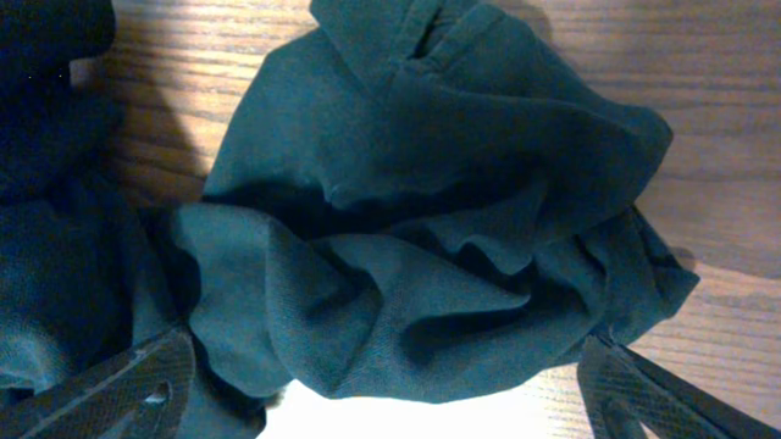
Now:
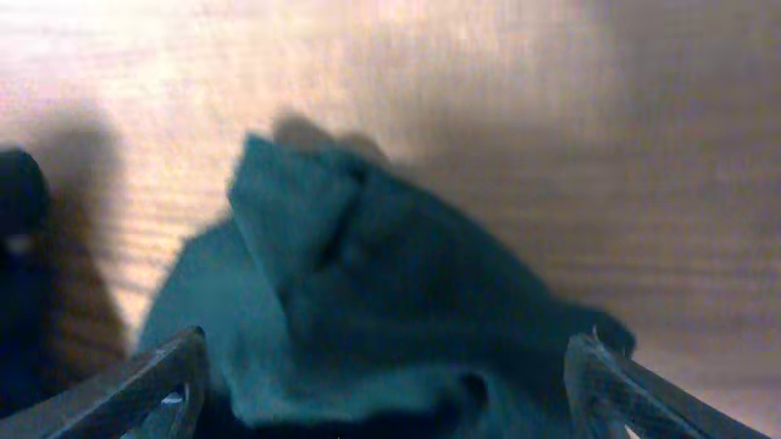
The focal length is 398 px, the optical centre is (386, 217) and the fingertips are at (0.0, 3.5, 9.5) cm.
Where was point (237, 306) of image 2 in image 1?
[322, 111]
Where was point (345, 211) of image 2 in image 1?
[432, 15]
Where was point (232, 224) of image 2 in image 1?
[318, 33]
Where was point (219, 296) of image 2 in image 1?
[302, 105]
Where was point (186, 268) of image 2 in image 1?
[268, 77]
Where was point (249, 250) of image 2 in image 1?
[339, 51]
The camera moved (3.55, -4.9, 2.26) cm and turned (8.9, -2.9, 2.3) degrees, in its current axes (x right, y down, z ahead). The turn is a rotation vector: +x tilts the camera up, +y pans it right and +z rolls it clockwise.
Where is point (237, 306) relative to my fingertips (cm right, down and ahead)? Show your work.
Same point in image 1: (322, 111)
Lens distortion: small
Without the rotation = (322, 111) rotated by (-8.9, 2.9, -2.3) degrees = (341, 178)
Parallax in y = 178 - 306 = -128 px
Pixels from centre = 178 - 217 = -39 px
Depth = (focal length * move down - pixels from centre * move ahead) / parallax = (398 * (-4.9) - (-39) * 2.26) / (-128) = (-1950.2 - (-88.14)) / (-128) = -1862.06 / (-128) = 14.5 cm
Right of the camera = (x - centre x) * depth / focal length = (237 - 386) * 14.5 / 398 = -5.4 cm
Down from the camera = (y - centre y) * depth / focal length = (306 - 217) * 14.5 / 398 = 3.2 cm
From the fingertips = (right, down, depth) - fingertips = (-5.4, 3.2, 14.5) - (0.0, 3.5, 9.5) = (-5.4, -0.3, 5.0) cm
Would closing now pinch that exact spot? no
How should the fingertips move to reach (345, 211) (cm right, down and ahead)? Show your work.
Same point in image 1: (432, 15)
Lens distortion: small
Without the rotation = (432, 15) rotated by (-8.9, 2.9, -2.3) degrees = (443, 85)
Parallax in y = 85 - 211 = -126 px
Pixels from centre = 85 - 217 = -132 px
Depth = (focal length * move down - pixels from centre * move ahead) / parallax = (398 * (-4.9) - (-132) * 2.26) / (-126) = (-1950.2 - (-298.32)) / (-126) = -1651.88 / (-126) = 13.1 cm
Right of the camera = (x - centre x) * depth / focal length = (345 - 386) * 13.1 / 398 = -1.3 cm
Down from the camera = (y - centre y) * depth / focal length = (211 - 217) * 13.1 / 398 = -0.2 cm
From the fingertips = (right, down, depth) - fingertips = (-1.3, -0.2, 13.1) - (0.0, 3.5, 9.5) = (-1.3, -3.7, 3.6) cm
Would closing now pinch that exact spot? no
